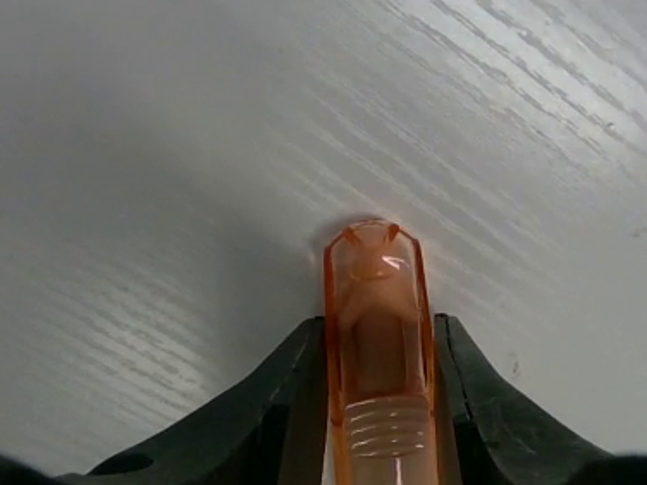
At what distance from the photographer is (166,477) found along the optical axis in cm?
6.9

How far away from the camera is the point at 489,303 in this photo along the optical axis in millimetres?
157

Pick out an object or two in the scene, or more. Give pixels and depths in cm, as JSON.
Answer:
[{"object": "short orange marker", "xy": [377, 411], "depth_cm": 14.3}]

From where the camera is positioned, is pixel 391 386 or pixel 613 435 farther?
pixel 613 435

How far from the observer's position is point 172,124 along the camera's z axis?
139 millimetres

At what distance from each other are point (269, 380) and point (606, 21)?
10.4 centimetres

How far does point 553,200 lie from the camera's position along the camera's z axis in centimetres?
15.1

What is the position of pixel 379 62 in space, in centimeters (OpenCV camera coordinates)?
(1.2, -3.7, 13.9)

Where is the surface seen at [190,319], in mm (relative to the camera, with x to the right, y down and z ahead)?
(-28, 17, 151)

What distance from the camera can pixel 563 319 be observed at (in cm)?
16.0

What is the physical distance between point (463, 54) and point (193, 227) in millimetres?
67

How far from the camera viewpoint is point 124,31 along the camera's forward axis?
13.4 centimetres

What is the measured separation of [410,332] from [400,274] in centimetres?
1.2

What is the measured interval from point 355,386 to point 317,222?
3.6cm

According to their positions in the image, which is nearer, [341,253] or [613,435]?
[341,253]

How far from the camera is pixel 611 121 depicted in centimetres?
14.7

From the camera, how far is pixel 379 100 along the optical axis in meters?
0.141
